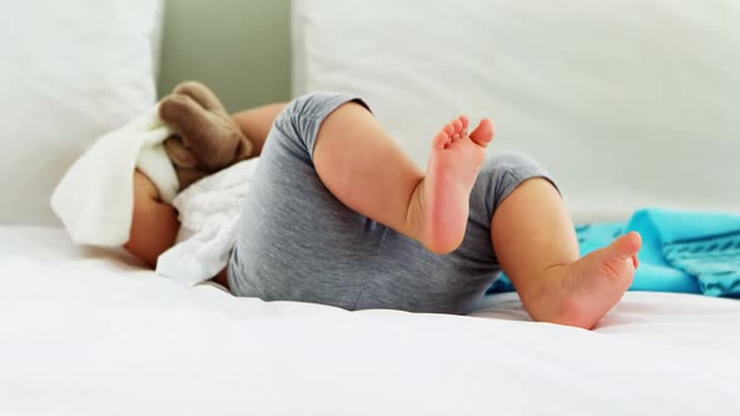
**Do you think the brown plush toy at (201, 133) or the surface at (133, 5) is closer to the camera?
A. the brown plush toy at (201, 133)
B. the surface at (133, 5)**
A. the brown plush toy at (201, 133)

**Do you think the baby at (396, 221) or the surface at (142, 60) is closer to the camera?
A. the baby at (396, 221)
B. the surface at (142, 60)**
A. the baby at (396, 221)

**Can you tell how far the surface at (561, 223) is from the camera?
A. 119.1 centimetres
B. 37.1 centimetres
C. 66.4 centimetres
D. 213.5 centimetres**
A. 119.1 centimetres

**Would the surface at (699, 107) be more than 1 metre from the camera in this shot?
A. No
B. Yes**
B. Yes

